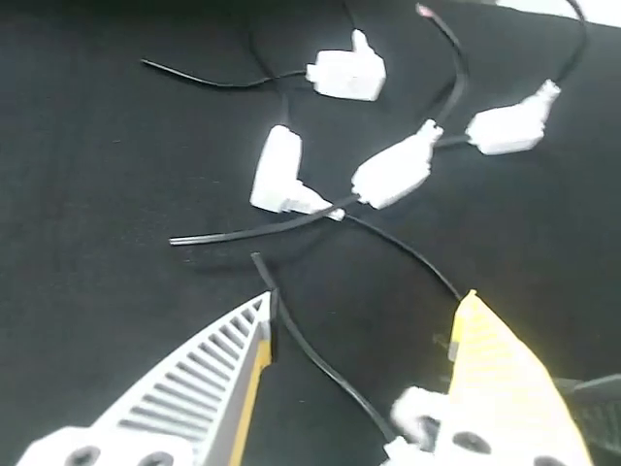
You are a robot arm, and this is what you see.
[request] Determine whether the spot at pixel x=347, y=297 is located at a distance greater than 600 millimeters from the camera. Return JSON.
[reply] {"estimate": false}
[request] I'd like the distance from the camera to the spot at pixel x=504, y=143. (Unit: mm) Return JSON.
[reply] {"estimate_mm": 349}
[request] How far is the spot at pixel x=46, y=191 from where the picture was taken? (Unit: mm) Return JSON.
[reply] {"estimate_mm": 275}
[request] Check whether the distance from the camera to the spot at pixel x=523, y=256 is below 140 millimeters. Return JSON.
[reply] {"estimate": false}
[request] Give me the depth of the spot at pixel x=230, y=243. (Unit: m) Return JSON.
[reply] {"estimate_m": 0.283}
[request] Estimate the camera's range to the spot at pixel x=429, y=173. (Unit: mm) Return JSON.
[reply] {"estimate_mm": 338}
